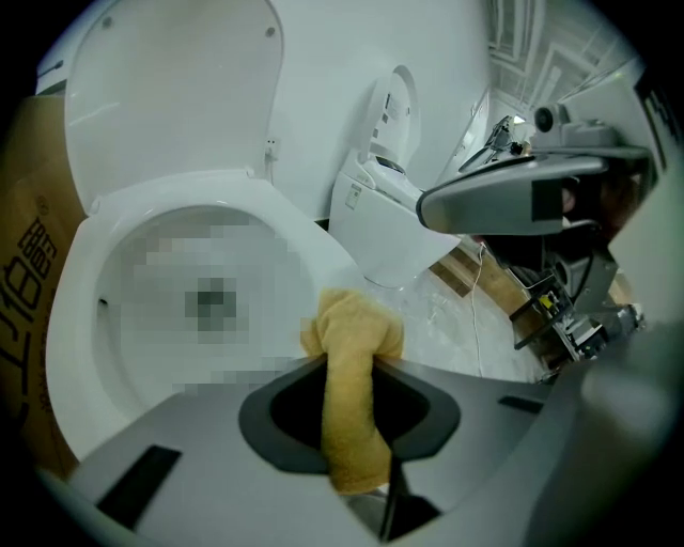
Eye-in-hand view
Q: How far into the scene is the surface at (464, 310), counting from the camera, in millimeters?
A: 965 millimeters.
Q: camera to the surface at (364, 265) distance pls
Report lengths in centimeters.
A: 82.7 centimeters.
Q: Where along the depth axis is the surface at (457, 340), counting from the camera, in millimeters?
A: 767 millimeters.
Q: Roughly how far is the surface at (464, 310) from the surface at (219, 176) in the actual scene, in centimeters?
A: 137.7 centimeters.
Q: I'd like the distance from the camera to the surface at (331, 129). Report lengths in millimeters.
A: 568 millimeters.
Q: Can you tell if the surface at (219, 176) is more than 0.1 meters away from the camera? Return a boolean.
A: True
